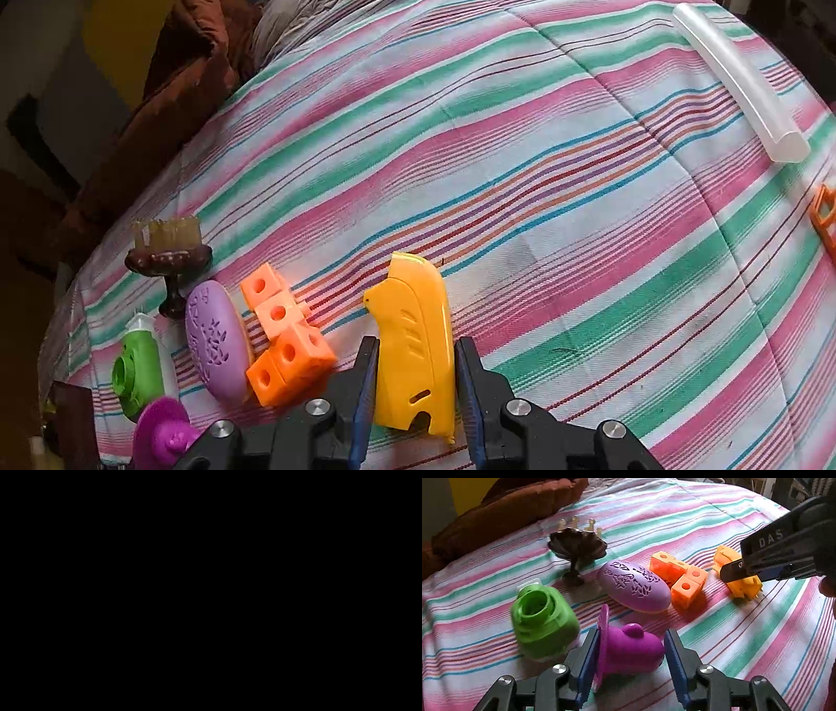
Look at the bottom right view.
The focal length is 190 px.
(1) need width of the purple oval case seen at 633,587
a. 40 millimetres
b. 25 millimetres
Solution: a
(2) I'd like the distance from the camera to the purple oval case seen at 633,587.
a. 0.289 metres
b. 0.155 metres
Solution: b
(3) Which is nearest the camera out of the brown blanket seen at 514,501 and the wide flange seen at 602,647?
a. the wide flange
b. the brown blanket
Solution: a
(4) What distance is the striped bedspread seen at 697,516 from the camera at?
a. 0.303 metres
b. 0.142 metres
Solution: a
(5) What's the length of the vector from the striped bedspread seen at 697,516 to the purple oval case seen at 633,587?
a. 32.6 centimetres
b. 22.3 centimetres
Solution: b
